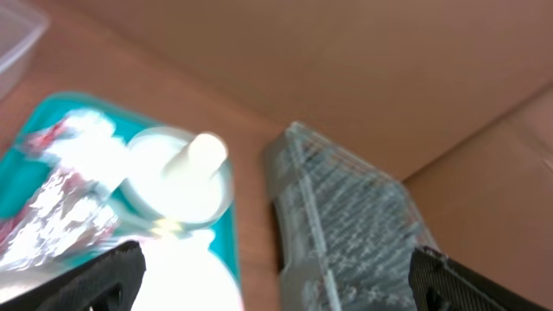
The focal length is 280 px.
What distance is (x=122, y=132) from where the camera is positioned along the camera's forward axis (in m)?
0.448

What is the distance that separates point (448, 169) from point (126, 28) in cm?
107.5

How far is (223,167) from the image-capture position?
0.536m

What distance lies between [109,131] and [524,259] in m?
1.038

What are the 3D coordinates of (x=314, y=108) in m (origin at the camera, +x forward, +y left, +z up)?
(0.810, -0.108, 0.138)

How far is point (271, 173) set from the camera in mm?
624

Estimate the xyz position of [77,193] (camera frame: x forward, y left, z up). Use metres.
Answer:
(0.296, 0.213, -0.040)

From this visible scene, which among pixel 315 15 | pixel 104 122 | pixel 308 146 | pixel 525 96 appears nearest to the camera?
pixel 104 122

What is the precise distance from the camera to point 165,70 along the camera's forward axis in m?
0.630

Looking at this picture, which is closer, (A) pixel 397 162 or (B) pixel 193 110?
(B) pixel 193 110

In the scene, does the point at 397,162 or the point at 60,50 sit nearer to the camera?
the point at 60,50

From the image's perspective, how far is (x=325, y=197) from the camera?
0.721 m

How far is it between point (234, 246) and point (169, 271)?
0.107 metres

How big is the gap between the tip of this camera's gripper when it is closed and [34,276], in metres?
0.303

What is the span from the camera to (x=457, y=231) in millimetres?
915

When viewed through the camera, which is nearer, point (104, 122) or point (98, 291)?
point (98, 291)

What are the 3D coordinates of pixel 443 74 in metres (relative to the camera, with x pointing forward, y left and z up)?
(0.770, -0.459, 0.226)

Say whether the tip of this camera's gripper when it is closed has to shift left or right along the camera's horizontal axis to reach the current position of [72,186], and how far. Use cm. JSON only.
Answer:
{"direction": "left", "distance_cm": 21.5}

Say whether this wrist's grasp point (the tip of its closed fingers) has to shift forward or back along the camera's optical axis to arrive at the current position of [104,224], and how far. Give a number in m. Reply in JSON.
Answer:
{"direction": "forward", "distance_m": 0.228}

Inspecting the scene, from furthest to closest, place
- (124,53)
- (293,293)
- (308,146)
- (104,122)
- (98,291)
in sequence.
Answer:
(308,146), (124,53), (293,293), (104,122), (98,291)

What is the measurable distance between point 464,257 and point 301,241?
27.31 inches

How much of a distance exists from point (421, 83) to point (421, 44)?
0.122 meters

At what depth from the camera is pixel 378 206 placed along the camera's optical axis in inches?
33.20

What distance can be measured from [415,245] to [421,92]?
1.431ft

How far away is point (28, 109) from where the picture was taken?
37.6 cm

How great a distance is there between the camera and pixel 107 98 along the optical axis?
474 millimetres

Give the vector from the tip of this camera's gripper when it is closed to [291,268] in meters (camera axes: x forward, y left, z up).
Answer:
(0.376, -0.025, -0.154)
